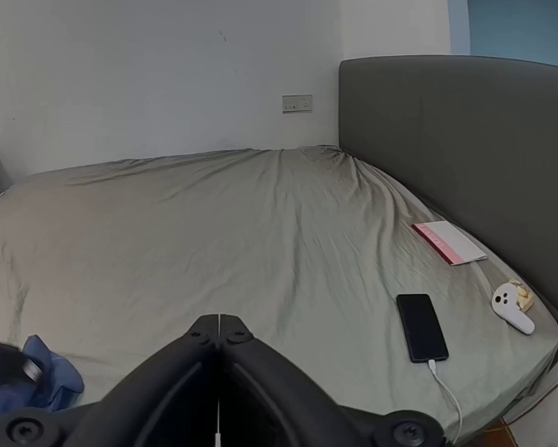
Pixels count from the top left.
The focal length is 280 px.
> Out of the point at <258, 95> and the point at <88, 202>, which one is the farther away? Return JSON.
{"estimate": "point at <258, 95>"}
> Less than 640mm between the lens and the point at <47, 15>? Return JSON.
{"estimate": false}
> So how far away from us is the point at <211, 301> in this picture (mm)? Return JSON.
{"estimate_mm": 545}
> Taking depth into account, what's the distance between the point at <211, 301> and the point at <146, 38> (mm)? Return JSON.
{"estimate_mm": 1376}
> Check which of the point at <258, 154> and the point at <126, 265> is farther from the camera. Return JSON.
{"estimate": "point at <258, 154>"}
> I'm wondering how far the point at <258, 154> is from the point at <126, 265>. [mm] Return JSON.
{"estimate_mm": 999}
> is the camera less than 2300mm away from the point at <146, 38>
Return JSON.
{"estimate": true}
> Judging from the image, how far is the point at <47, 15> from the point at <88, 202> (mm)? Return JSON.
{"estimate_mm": 1201}
